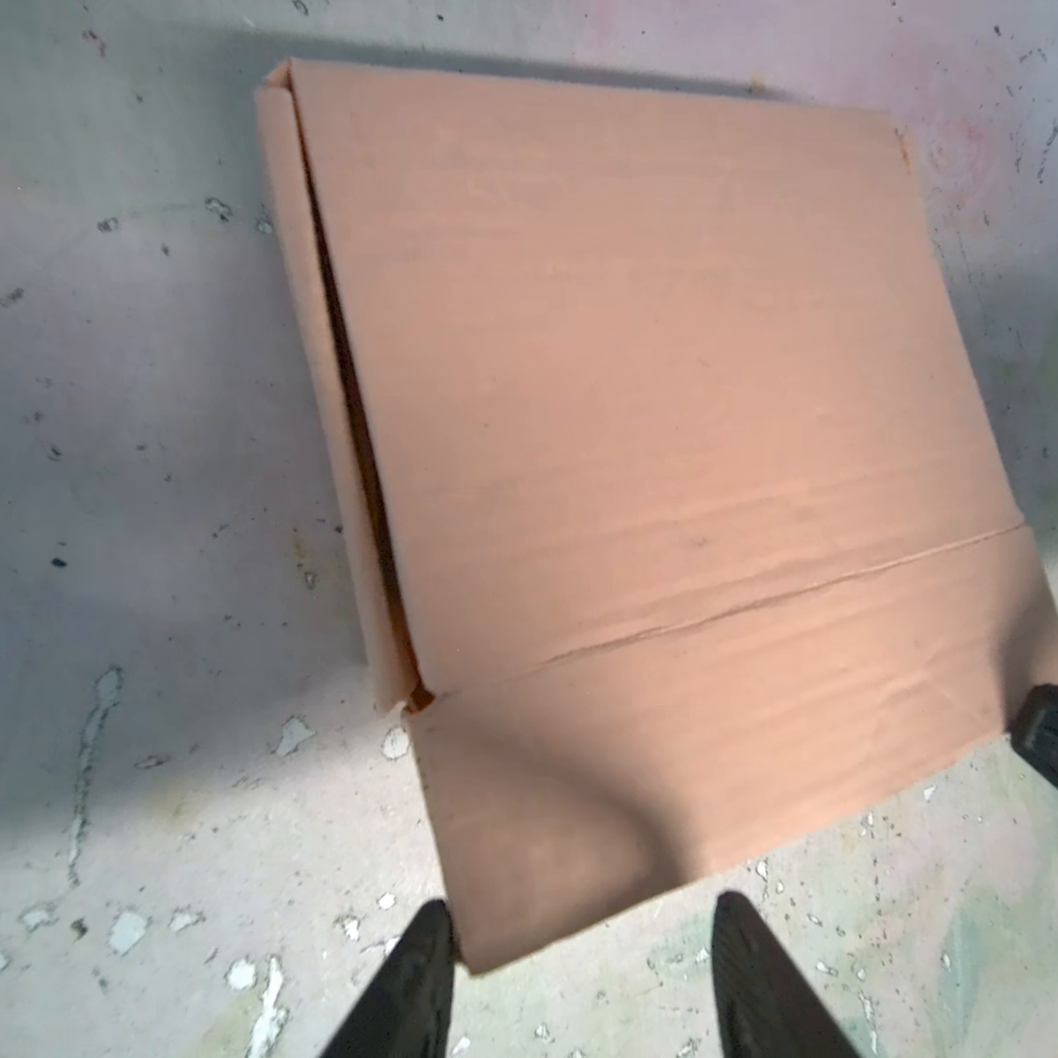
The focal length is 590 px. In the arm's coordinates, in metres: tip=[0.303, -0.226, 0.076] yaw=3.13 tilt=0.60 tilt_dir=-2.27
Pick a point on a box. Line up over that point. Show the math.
Box: pixel (706, 607)
Spot straight below the gripper: (572, 917)
Error right in the image: about 0.029 m
Error up in the image: about 0.045 m
Image right, in the arm's axes = (cos(yaw), sin(yaw)) = (cos(3.13), sin(3.13)) = (-1.000, 0.012)
Image up, in the arm's axes = (-sin(yaw), cos(yaw)) = (-0.012, -1.000)
Move = error right * image right + error up * image up = 0.029 * (-1.000, 0.012) + 0.045 * (-0.012, -1.000) = (-0.030, -0.045) m
Target = tip + move = (0.303, -0.226) + (-0.030, -0.045) = (0.273, -0.271) m
Distance to move = sqrt((-0.030)^2 + (-0.045)^2) = 0.054 m
Lined up before moving (within 0.02 m)? 0.054 >= 0.02, so no
